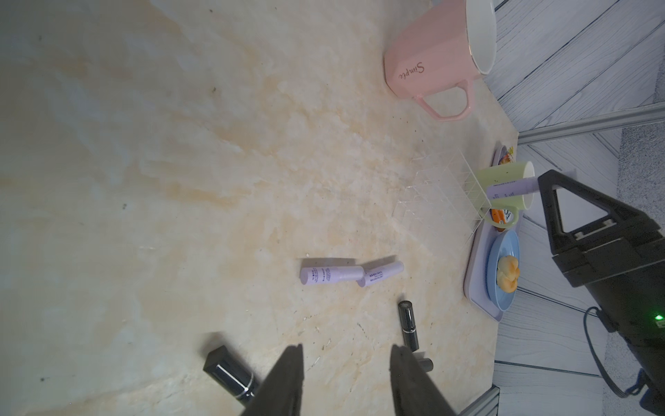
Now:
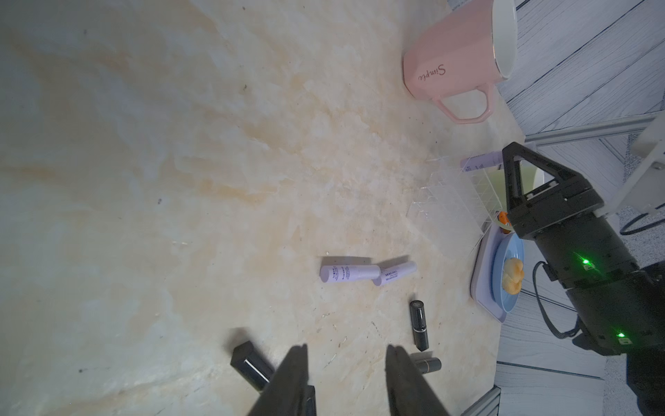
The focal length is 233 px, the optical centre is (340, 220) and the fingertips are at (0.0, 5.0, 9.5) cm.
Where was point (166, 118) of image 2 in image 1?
[129, 122]
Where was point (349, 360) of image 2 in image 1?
[334, 362]
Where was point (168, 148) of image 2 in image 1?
[133, 153]
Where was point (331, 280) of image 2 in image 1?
[311, 282]
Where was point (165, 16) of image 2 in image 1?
[126, 20]
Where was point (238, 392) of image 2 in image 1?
[214, 397]
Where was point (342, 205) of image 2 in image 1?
[322, 206]
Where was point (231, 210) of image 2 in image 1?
[202, 213]
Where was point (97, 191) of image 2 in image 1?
[56, 197]
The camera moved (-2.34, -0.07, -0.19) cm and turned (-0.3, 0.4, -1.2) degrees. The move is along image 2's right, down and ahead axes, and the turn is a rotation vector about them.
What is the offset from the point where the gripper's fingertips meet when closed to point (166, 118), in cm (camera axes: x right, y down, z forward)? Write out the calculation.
In image 1: (129, 122)
Lens distortion: small
Corrected for the turn = (129, 122) rotated by (0.3, -0.4, 1.2) degrees = (128, 115)
Shift in x = 128 - 166 = -38 px
Pixels from centre = 128 - 340 = -212 px
Depth = (focal length * move right - pixels from centre * move ahead) / shift = (233 * (-2.34) - (-212) * (-0.19)) / (-38) = (-545.22 - 40.28) / (-38) = -585.5 / (-38) = 15.4 cm
Right of the camera ~ -11.5 cm
Down from the camera ~ -6.3 cm
Offset = (right, down, depth) - fingertips = (-11.5, -6.3, 15.4) - (0.0, 5.0, 9.5) = (-11.5, -11.3, 5.9) cm
Is that point where the fingertips would close? no
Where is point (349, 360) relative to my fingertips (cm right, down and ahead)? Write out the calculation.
In image 1: (334, 362)
Lens distortion: small
Corrected for the turn = (334, 362) rotated by (0.3, -0.4, 1.2) degrees = (329, 360)
Shift in x = 329 - 349 = -20 px
Pixels from centre = 329 - 340 = -11 px
Depth = (focal length * move right - pixels from centre * move ahead) / shift = (233 * (-2.34) - (-11) * (-0.19)) / (-20) = (-545.22 - 2.09) / (-20) = -547.31 / (-20) = 27.4 cm
Right of the camera ~ 1.1 cm
Down from the camera ~ 15.4 cm
Offset = (right, down, depth) - fingertips = (1.1, 15.4, 27.4) - (0.0, 5.0, 9.5) = (1.1, 10.4, 17.9) cm
Is that point where the fingertips would close? no
